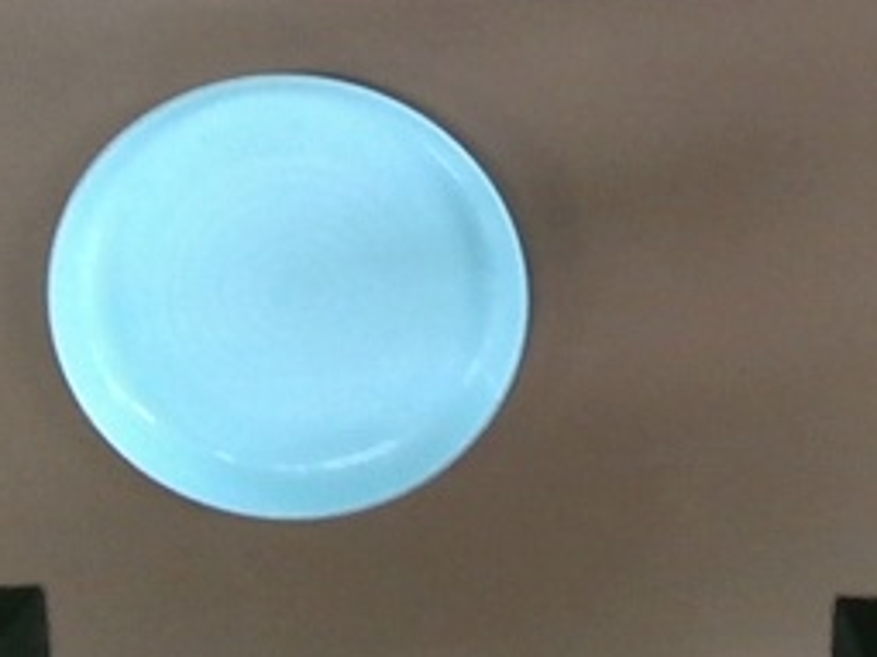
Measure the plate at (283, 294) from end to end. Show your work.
Real size: about 18.8 cm
Endpoints: (49, 295), (527, 295)
Size in the image = 527 - 49 = 478 px
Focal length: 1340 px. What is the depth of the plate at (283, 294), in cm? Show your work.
Depth = focal length * real size / size in the image = 1340 * 18.8 / 478 = 52.7 cm
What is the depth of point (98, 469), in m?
0.55
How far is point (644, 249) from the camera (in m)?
0.55
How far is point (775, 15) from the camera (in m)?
0.53
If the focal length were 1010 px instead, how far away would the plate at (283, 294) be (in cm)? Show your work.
Depth = focal length * real size / size in the image = 1010 * 18.8 / 478 = 39.7 cm
